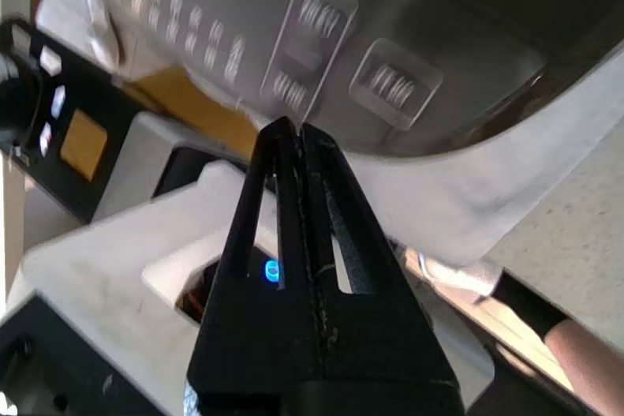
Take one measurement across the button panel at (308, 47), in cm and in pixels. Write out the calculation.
Physical size ≈ 1.9 cm
Edges: (279, 34), (333, 58)
Apparent size = √((333 - 279)² + (58 - 34)²) = 59 px
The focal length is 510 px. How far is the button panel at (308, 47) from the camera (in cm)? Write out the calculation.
Depth = focal length · physical size / apparent size = 510 · 1.9 / 59 = 16.4 cm
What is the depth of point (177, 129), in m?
0.496
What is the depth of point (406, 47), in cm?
13.6
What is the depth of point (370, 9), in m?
0.137
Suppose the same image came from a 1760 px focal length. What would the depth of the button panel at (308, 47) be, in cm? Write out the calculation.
Depth = focal length · physical size / apparent size = 1760 · 1.9 / 59 = 56.7 cm
